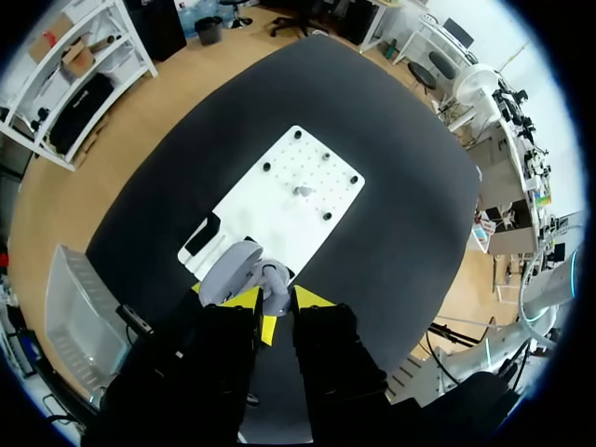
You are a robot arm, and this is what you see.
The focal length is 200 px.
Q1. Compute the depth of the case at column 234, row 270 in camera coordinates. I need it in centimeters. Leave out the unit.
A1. 10.0

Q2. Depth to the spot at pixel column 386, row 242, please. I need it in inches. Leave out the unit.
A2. 12.3

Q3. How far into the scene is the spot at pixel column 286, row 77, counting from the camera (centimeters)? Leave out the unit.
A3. 34.7

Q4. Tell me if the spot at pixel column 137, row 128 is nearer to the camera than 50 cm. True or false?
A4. false

